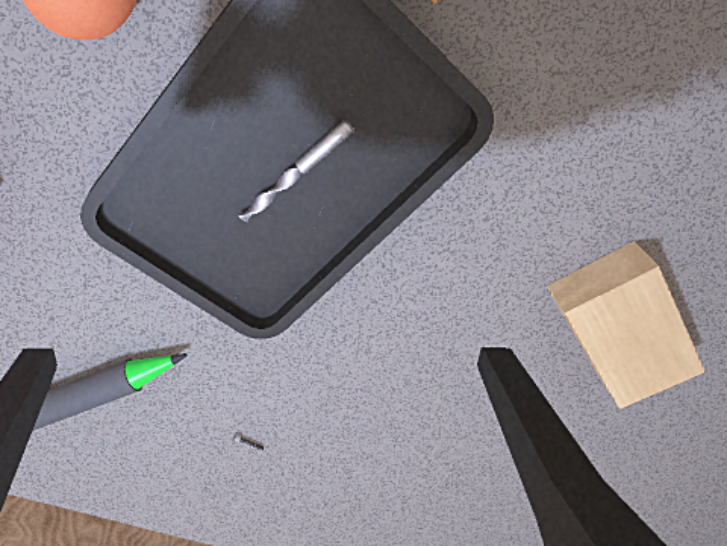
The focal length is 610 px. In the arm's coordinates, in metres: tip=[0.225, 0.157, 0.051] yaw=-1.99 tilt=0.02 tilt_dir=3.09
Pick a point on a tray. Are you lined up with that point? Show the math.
Tray: pixel (261, 132)
Going straight down, the gripper lands at: (266, 153)
Error right in the image ≈ -0.002 m
Error up in the image ≈ 0.009 m
Image right, in the arm's axes = (cos(yaw), sin(yaw)) = (cos(-1.99), sin(-1.99)) = (-0.407, -0.913)
Image up, in the arm's axes = (-sin(yaw), cos(yaw)) = (0.913, -0.407)
Move = error right × image right + error up × image up = -0.002 × (-0.407, -0.913) + 0.009 × (0.913, -0.407) = (0.009, -0.002) m
New position = tip + move = (0.225, 0.157) + (0.009, -0.002) = (0.234, 0.155) m
Length of the move = √(0.009² + (-0.002)²) = 0.009 m
Lined up (within 0.02 m)? 0.009 < 0.02, so yes
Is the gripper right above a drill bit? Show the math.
Drill bit: pixel (302, 167)
Going straight down, the gripper lands at: (266, 153)
Error right in the image ≈ 0.015 m
Error up in the image ≈ -0.004 m
Image right, in the arm's axes = (cos(yaw), sin(yaw)) = (cos(-1.99), sin(-1.99)) = (-0.407, -0.913)
Image up, in the arm's axes = (-sin(yaw), cos(yaw)) = (0.913, -0.407)
Move = error right × image right + error up × image up = 0.015 × (-0.407, -0.913) + (-0.004) × (0.913, -0.407) = (-0.010, -0.012) m
New position = tip + move = (0.225, 0.157) + (-0.010, -0.012) = (0.215, 0.145) m
Length of the move = √((-0.010)² + (-0.012)²) = 0.016 m
Lined up (within 0.02 m)? 0.016 < 0.02, so yes
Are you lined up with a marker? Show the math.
Marker: pixel (102, 387)
Going straight down, the gripper lands at: (266, 153)
Error right in the image ≈ -0.085 m
Error up in the image ≈ -0.123 m
Image right, in the arm's axes = (cos(yaw), sin(yaw)) = (cos(-1.99), sin(-1.99)) = (-0.407, -0.913)
Image up, in the arm's axes = (-sin(yaw), cos(yaw)) = (0.913, -0.407)
Move = error right × image right + error up × image up = -0.085 × (-0.407, -0.913) + (-0.123) × (0.913, -0.407) = (-0.078, 0.128) m
New position = tip + move = (0.225, 0.157) + (-0.078, 0.128) = (0.147, 0.285) m
Length of the move = √((-0.078)² + 0.128²) = 0.150 m
Lined up (within 0.02 m)? 0.150 ≥ 0.02, so no
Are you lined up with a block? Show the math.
Block: pixel (627, 325)
Going straight down, the gripper lands at: (266, 153)
Error right in the image ≈ 0.172 m
Error up in the image ≈ -0.079 m
Image right, in the arm's axes = (cos(yaw), sin(yaw)) = (cos(-1.99), sin(-1.99)) = (-0.407, -0.913)
Image up, in the arm's axes = (-sin(yaw), cos(yaw)) = (0.913, -0.407)
Move = error right × image right + error up × image up = 0.172 × (-0.407, -0.913) + (-0.079) × (0.913, -0.407) = (-0.142, -0.125) m
New position = tip + move = (0.225, 0.157) + (-0.142, -0.125) = (0.083, 0.032) m
Length of the move = √((-0.142)² + (-0.125)²) = 0.189 m
Lined up (within 0.02 m)? 0.189 ≥ 0.02, so no
